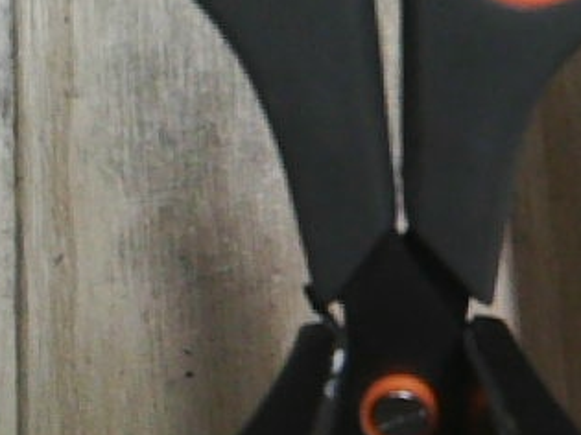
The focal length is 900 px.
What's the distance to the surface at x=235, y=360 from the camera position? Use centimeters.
23.5
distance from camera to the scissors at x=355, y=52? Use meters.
0.086
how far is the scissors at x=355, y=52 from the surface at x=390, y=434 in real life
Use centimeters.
4.3
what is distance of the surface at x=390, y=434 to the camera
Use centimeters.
10.2
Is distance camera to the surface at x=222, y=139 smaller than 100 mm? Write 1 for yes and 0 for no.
0
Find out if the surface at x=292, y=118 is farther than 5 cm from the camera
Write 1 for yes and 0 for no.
1
